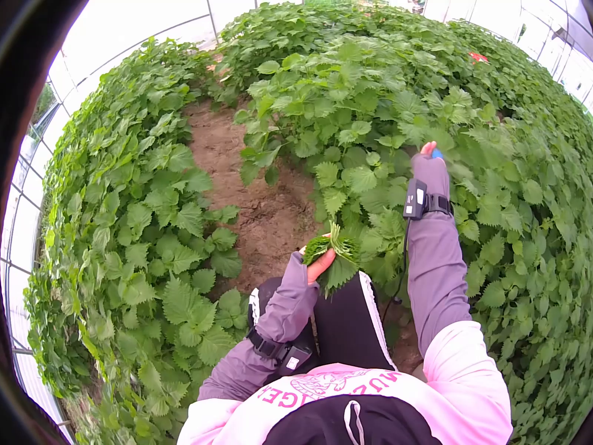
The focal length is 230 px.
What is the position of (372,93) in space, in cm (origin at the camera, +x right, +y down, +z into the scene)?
(20.4, -35.0, 52.5)

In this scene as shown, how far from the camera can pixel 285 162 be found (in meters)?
1.023

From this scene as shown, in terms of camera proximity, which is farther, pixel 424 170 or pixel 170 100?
pixel 170 100

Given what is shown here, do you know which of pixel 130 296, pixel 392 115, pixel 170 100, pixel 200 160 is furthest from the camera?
pixel 200 160

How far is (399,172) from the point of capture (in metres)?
0.591

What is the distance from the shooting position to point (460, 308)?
23.9cm

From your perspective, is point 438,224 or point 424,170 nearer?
point 438,224

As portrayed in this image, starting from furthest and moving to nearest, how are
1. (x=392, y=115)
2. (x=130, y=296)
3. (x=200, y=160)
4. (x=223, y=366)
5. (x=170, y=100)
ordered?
(x=200, y=160) > (x=170, y=100) > (x=392, y=115) > (x=130, y=296) > (x=223, y=366)

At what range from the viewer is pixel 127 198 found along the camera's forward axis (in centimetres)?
61.6

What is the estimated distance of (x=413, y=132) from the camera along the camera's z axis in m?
0.493

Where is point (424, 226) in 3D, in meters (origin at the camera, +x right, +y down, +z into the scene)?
(0.220, 0.007, 0.352)

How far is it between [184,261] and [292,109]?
48.9 centimetres

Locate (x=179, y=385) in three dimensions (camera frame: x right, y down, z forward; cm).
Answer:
(-24.8, 33.8, 33.9)

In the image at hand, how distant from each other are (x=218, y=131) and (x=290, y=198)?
602 millimetres

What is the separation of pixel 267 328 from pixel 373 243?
0.289 m

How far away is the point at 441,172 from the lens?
1.258 ft

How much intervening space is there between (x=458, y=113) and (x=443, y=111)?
0.154 ft

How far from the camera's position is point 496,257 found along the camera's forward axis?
0.366 meters

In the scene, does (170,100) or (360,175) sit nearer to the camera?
(360,175)

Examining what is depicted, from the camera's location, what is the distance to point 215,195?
1024 mm

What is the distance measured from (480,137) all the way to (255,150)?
737 mm

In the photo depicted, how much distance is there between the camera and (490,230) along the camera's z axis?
491mm

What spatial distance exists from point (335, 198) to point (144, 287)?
1.739 ft
